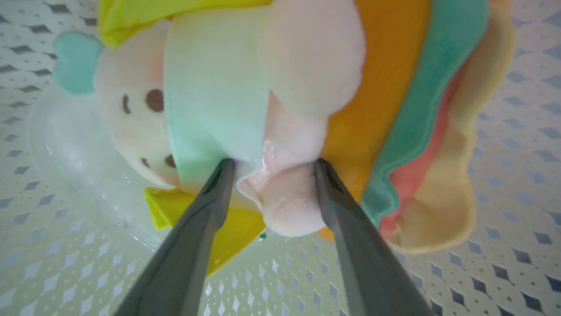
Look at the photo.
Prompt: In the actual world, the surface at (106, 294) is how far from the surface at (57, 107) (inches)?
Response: ~5.2 in

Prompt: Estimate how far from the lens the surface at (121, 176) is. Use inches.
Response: ~6.8 in

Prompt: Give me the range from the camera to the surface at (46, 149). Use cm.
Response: ~14.3 cm

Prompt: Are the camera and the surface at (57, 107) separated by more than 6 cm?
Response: yes

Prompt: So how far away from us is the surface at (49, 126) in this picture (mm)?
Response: ~143 mm

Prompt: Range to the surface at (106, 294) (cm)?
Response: ~13.9 cm

